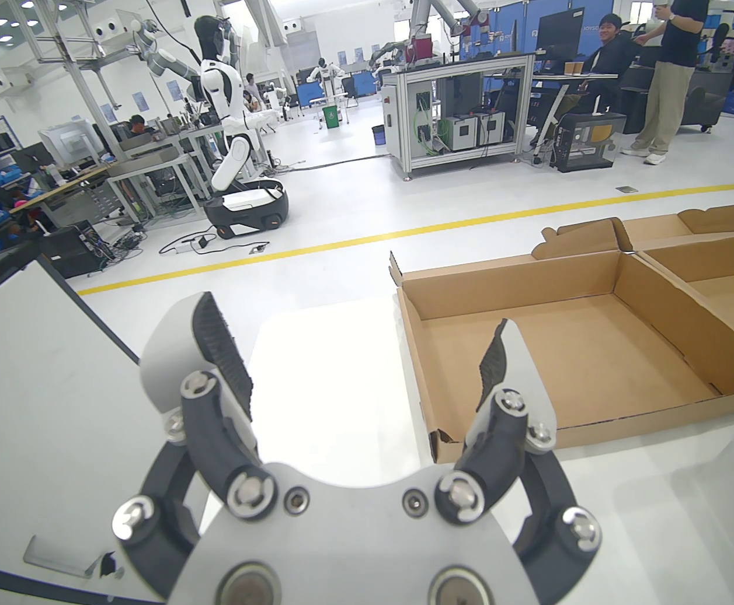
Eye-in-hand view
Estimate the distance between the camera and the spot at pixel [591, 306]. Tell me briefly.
Depth: 1.3 feet.
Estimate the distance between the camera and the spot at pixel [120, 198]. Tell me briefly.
Depth: 9.5 feet.
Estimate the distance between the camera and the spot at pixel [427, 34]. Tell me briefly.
Depth: 8.1 feet.
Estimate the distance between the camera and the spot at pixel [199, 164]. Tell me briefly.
Depth: 10.7 feet.
